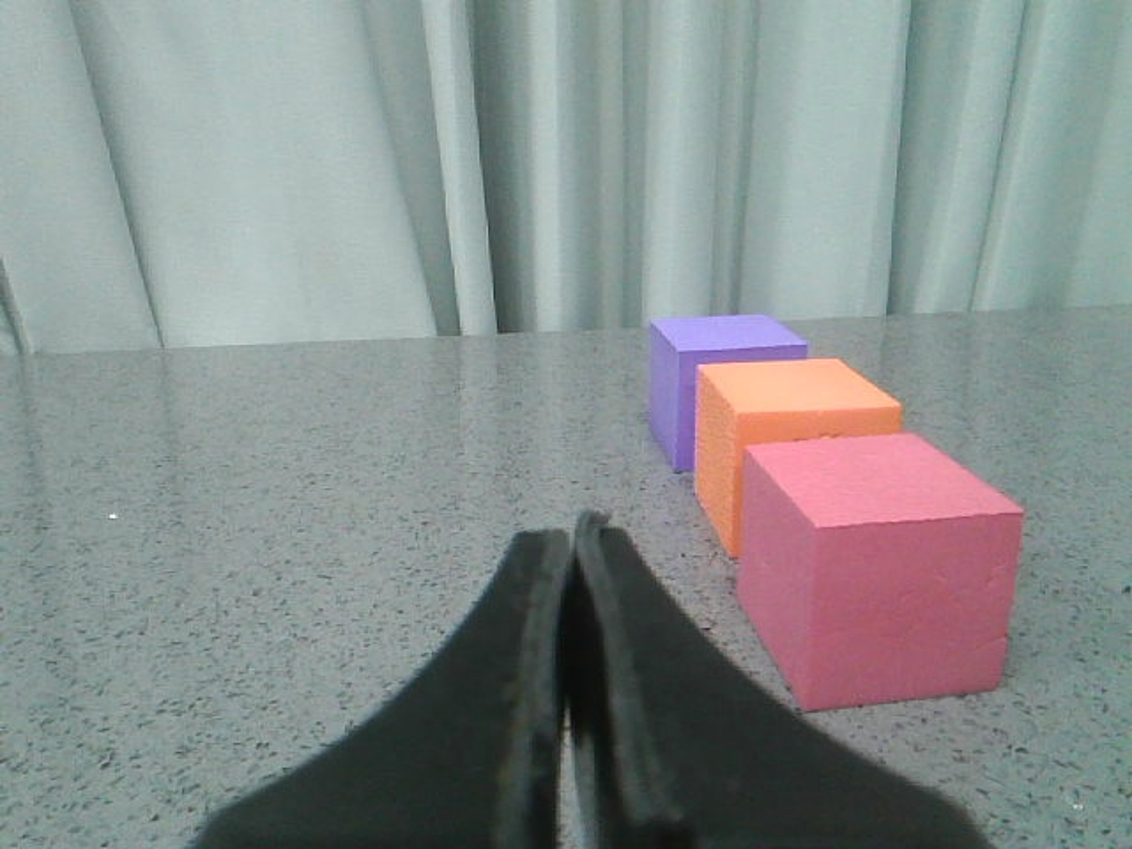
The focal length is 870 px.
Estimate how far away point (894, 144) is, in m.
0.640
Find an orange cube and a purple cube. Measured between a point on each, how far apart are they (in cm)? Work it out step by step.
Orange cube: at (791, 398), depth ≈ 32.4 cm
Purple cube: at (685, 344), depth ≈ 40.0 cm
Difference across the image ≈ 3.8 cm
Depth difference = 40.0 − 32.4 = 7.6 cm
Total distance = √(difference across the image² + depth difference²) = √(3.8² + 7.6²) = 8.5 cm
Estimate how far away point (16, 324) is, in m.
0.618
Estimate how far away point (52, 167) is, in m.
0.578
